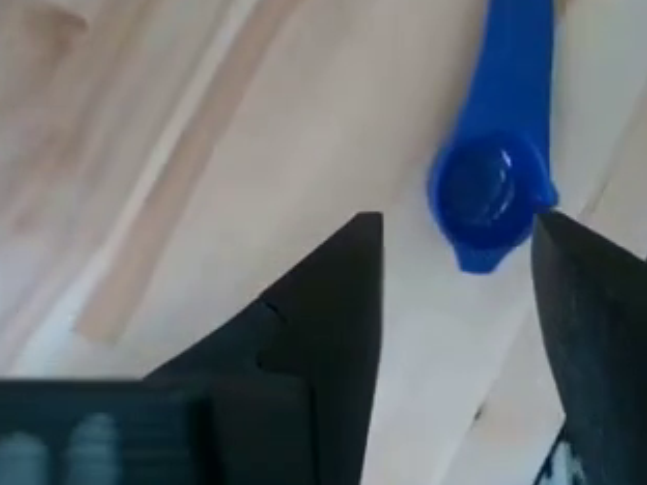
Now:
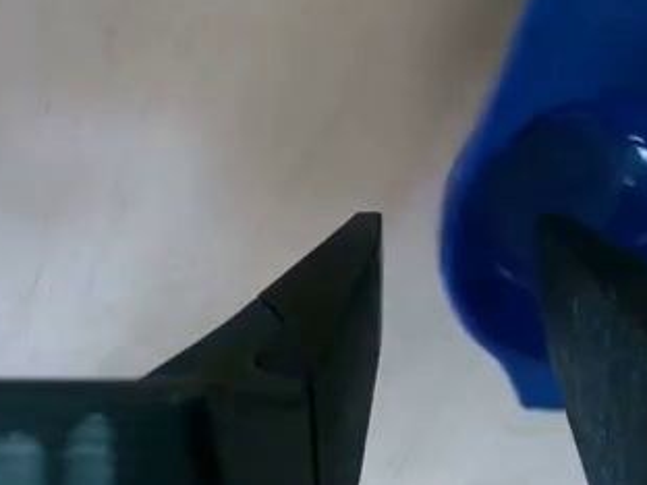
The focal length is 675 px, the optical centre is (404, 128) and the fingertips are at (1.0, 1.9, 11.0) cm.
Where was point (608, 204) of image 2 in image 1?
[497, 188]
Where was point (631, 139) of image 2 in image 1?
[503, 153]
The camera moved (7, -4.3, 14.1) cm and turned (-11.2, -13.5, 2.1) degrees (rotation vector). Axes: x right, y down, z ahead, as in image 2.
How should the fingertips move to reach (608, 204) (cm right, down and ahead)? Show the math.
Same point in image 1: (497, 188)
Lens distortion: small
Without the rotation = (497, 188) rotated by (11.2, 13.5, -2.1) degrees = (669, 48)
Disparity in y = 48 - 204 = -156 px
Pixels from centre = 48 - 128 = -80 px
Depth = (focal length * move down - pixels from centre * move ahead) / disparity = (675 * (-4.3) - (-80) * 14.1) / (-156) = (-2902.5 - (-1128)) / (-156) = -1774.5 / (-156) = 11.4 cm
Right of the camera = (x - centre x) * depth / focal length = (608 - 404) * 11.4 / 675 = 3.4 cm
Down from the camera = (y - centre y) * depth / focal length = (204 - 128) * 11.4 / 675 = 1.3 cm
From the fingertips = (right, down, depth) - fingertips = (3.4, 1.3, 11.4) - (1.0, 1.9, 11.0) = (2.4, -0.6, 0.4) cm
Is that point where the fingertips would close? maybe
